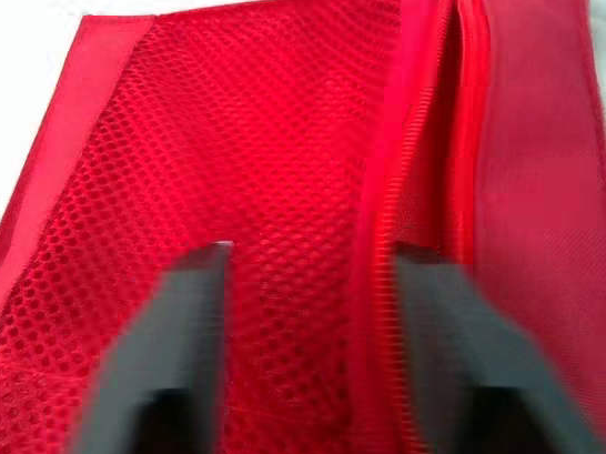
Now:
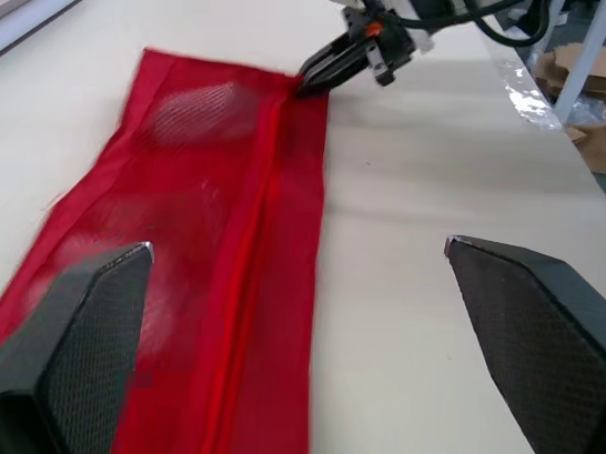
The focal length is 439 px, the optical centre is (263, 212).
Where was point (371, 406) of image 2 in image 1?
out of view
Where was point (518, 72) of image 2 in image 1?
out of view
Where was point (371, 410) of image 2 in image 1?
out of view
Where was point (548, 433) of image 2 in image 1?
on the gripper
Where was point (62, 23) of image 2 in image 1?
out of view
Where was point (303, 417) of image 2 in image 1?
out of view
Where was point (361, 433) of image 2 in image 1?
out of view
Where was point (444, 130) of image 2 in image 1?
out of view
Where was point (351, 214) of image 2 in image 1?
out of view
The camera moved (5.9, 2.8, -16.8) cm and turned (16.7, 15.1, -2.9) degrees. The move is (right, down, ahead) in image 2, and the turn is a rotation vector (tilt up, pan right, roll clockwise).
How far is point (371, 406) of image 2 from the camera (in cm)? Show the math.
Match in image 1: out of view, so can't triangulate
Estimated depth: about 19.1 cm
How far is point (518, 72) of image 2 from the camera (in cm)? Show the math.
Match in image 1: out of view, so can't triangulate
Estimated depth: about 38.9 cm
